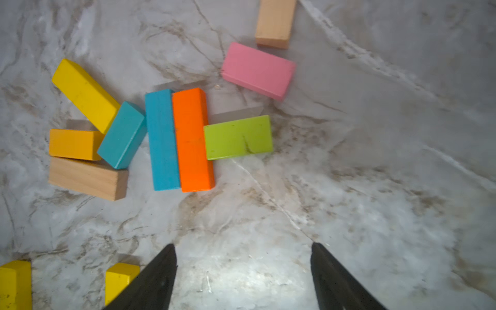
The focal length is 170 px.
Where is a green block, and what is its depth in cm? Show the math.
Location: (238, 137)
Endpoints: (205, 142), (271, 133)
Size in pixels = √((271 - 205)² + (142 - 133)²) = 67 px
Real size ≈ 5.9 cm
Depth = focal length × real size / size in pixels = 170 × 5.9 / 67 = 15.0 cm
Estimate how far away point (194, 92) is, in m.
0.161
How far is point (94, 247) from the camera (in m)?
0.200
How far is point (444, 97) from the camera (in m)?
0.135
